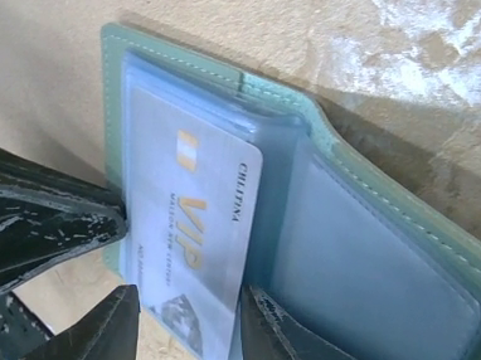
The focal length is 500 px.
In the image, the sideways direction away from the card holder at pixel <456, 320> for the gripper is left.
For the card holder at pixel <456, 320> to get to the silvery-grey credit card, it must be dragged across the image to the left.
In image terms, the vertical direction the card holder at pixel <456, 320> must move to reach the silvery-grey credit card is up.
